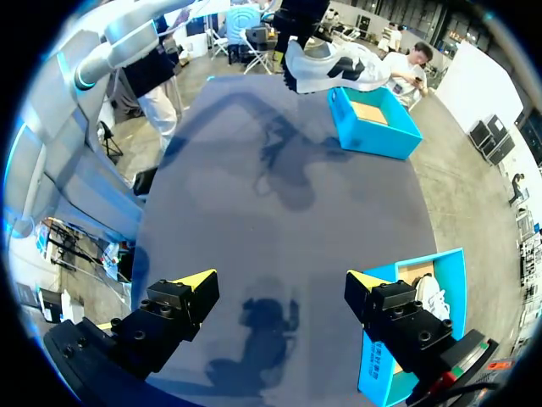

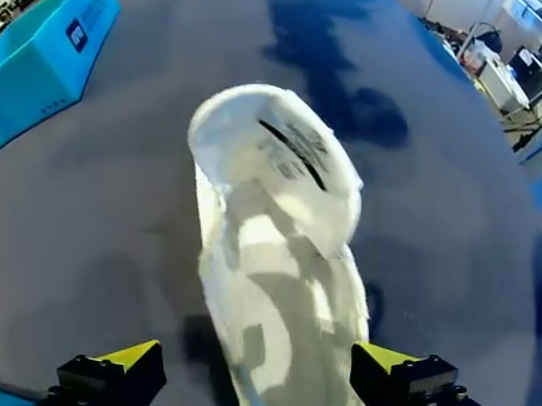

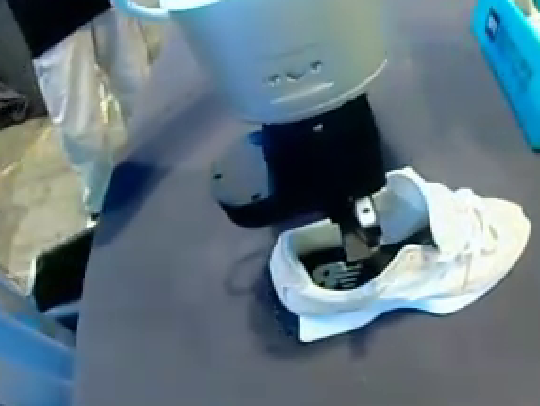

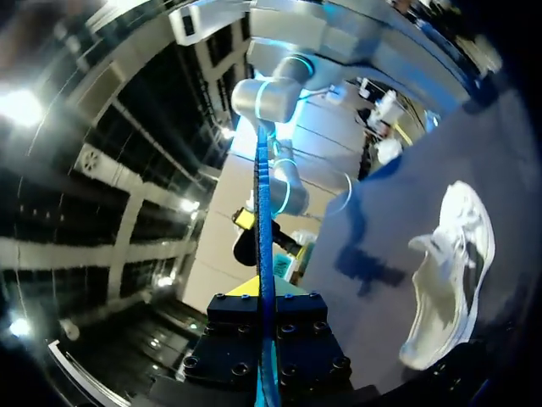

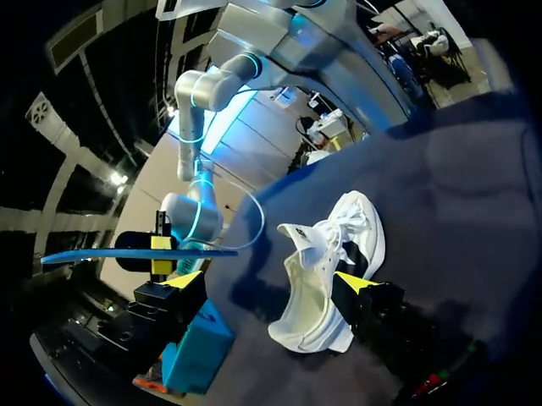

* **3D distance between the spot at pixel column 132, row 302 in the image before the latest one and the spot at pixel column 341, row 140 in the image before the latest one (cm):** 886.3
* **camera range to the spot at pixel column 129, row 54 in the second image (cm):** 34.0
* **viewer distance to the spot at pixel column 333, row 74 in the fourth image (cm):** 49.1
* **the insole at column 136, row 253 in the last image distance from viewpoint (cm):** 13.3
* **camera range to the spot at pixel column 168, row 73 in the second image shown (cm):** 31.1
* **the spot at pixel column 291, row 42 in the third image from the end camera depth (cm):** 15.6
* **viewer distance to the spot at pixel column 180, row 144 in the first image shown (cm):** 54.8
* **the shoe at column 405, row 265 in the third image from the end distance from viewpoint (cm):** 31.8
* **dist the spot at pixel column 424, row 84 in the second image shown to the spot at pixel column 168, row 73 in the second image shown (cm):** 35.8
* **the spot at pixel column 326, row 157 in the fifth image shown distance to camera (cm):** 57.3
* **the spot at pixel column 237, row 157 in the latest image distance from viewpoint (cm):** 235.7
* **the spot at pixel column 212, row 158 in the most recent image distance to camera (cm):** 220.7
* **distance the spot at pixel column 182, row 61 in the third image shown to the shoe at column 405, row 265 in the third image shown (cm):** 64.3
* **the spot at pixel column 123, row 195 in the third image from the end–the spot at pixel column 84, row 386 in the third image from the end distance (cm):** 27.5
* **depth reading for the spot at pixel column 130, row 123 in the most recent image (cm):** 405.3
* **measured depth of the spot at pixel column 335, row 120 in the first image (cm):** 62.6
